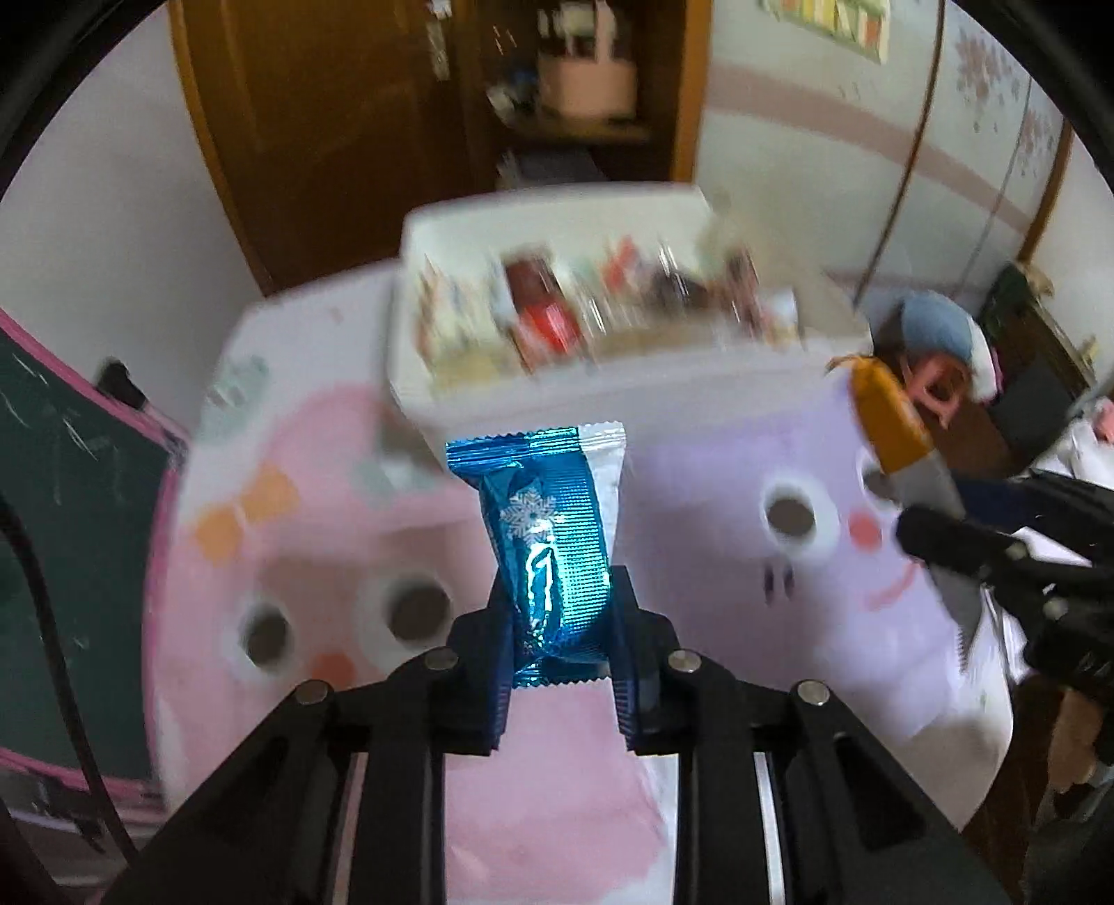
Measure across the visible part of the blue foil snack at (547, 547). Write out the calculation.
Actual span ~ 6.5 cm
Edge pixels: (533, 431), (565, 681)
Span in the image = sqrt((565 - 533)**2 + (681 - 431)**2) = 252 px
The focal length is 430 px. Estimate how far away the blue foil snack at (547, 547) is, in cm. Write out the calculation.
Distance = focal length * actual span / span in the image = 430 * 6.5 / 252 = 11.1 cm
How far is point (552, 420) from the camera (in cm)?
24.1
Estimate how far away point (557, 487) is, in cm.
11.0
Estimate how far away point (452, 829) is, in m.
0.158
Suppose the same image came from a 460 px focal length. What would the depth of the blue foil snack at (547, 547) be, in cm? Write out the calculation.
Distance = focal length * actual span / span in the image = 460 * 6.5 / 252 = 11.9 cm
